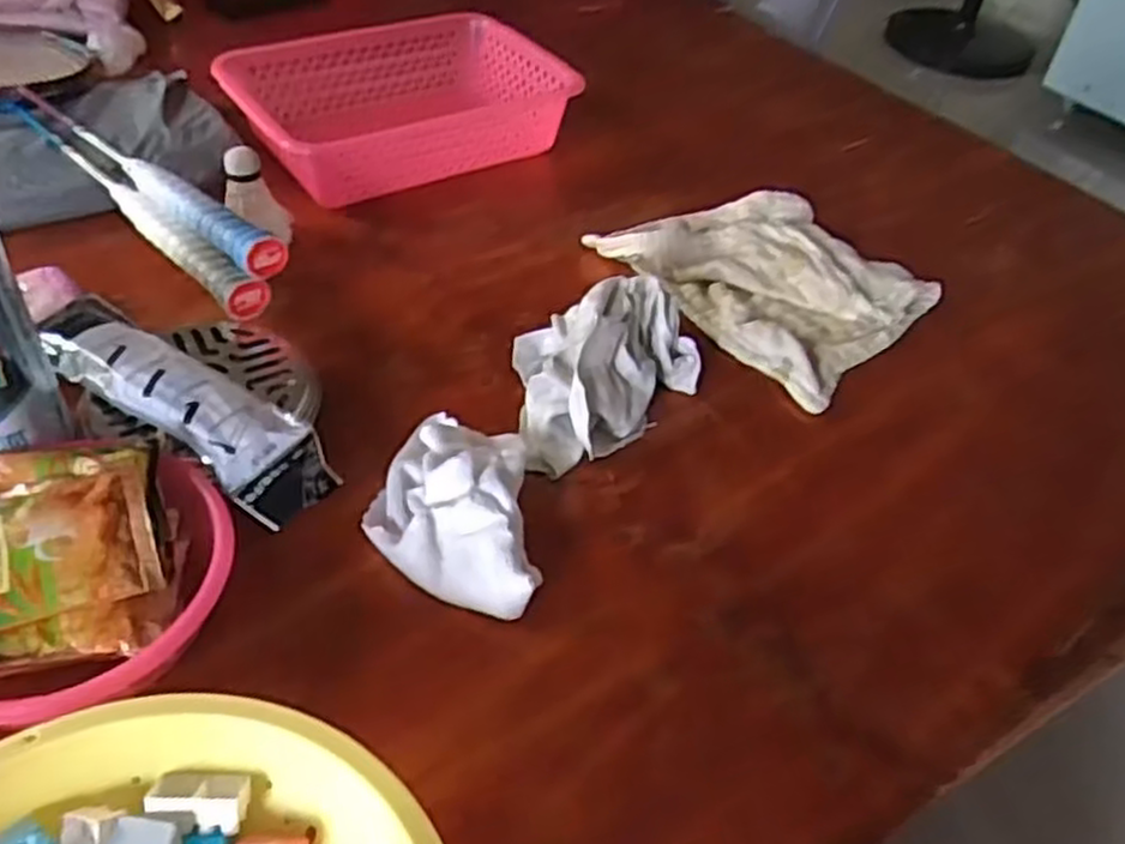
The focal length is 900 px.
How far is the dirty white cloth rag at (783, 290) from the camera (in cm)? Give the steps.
Edge pixels: (585, 234), (823, 410)
Actual size ≈ 24.9 cm
Size in pixels = √((823 - 585)² + (410 - 234)²) = 296 px
Depth = focal length × actual size / size in pixels = 900 × 24.9 / 296 = 75.7 cm
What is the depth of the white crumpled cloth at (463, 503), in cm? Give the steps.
Edge pixels: (448, 414), (449, 604)
Actual size ≈ 11.5 cm
Size in pixels = √((449 - 448)² + (604 - 414)²) = 190 px
Depth = focal length × actual size / size in pixels = 900 × 11.5 / 190 = 54.5 cm
